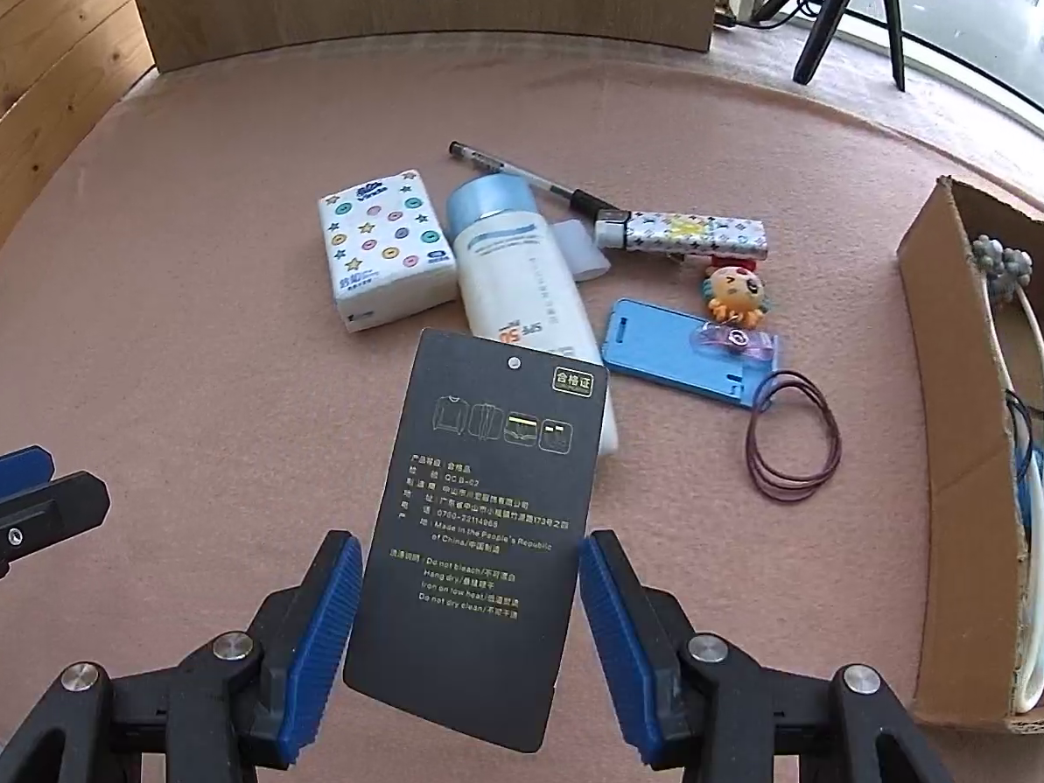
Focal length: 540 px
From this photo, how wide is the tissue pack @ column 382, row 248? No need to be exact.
0.05 meters.
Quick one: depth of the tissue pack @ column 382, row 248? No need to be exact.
0.23 meters.
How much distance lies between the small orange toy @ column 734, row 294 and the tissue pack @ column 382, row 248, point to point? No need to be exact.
0.16 meters.
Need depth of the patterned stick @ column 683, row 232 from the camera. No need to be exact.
0.22 meters.
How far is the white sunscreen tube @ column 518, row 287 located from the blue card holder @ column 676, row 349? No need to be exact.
0.07 meters.
